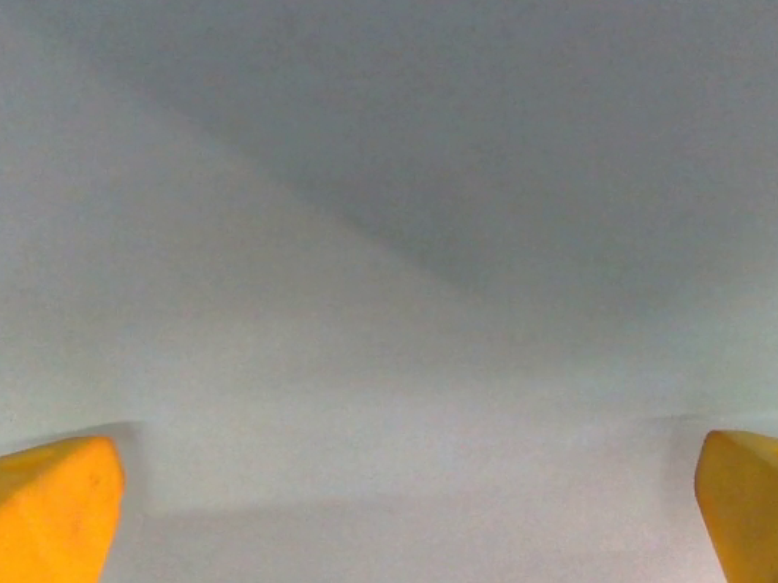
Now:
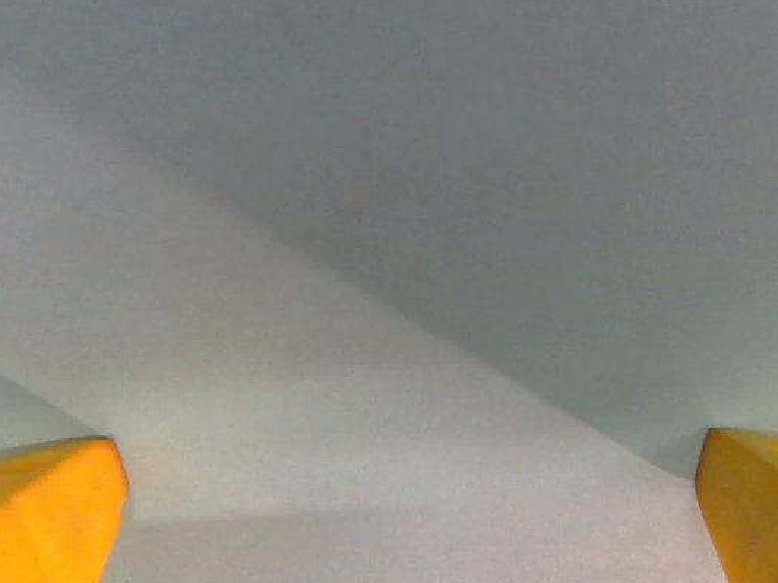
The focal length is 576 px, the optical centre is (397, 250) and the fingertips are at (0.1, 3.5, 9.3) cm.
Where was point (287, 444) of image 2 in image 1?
[287, 433]
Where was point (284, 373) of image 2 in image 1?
[287, 361]
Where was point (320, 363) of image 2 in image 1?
[322, 349]
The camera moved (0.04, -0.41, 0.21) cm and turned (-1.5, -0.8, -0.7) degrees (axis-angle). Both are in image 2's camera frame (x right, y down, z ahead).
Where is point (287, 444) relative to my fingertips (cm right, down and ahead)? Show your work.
Match in image 1: (287, 433)
Lens distortion: small
Corrected for the turn = (287, 433) rotated by (1.5, 0.8, 0.7) degrees = (294, 415)
Disparity in y = 415 − 444 = -29 px
Pixels from centre = 415 − 250 = 165 px
Depth = (focal length × move down − pixels from centre × move ahead) ÷ disparity = (576 × (-0.41) − 165 × 0.21) ÷ (-29) = (-236.16 − 34.65) ÷ (-29) = -270.81 ÷ (-29) = 9.3 cm
Right of the camera = (x − centre x) × depth ÷ focal length = (287 − 397) × 9.3 ÷ 576 = -1.8 cm
Down from the camera = (y − centre y) × depth ÷ focal length = (444 − 250) × 9.3 ÷ 576 = 3.1 cm
Offset = (right, down, depth) − fingertips = (-1.8, 3.1, 9.3) − (0.1, 3.5, 9.3) = (-1.9, -0.4, 0.0) cm
Would closing now pinch that exact spot? yes
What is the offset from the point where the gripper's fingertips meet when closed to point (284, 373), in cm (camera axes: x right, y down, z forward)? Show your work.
Match in image 1: (287, 361)
Lens distortion: small
Corrected for the turn = (287, 361) rotated by (1.5, 0.8, 0.7) degrees = (295, 344)
Disparity in y = 344 − 373 = -29 px
Pixels from centre = 344 − 250 = 94 px
Depth = (focal length × move down − pixels from centre × move ahead) ÷ disparity = (576 × (-0.41) − 94 × 0.21) ÷ (-29) = (-236.16 − 19.74) ÷ (-29) = -255.9 ÷ (-29) = 8.8 cm
Right of the camera = (x − centre x) × depth ÷ focal length = (284 − 397) × 8.8 ÷ 576 = -1.7 cm
Down from the camera = (y − centre y) × depth ÷ focal length = (373 − 250) × 8.8 ÷ 576 = 1.9 cm
Offset = (right, down, depth) − fingertips = (-1.7, 1.9, 8.8) − (0.1, 3.5, 9.3) = (-1.8, -1.6, -0.5) cm
Would closing now pinch that exact spot? maybe
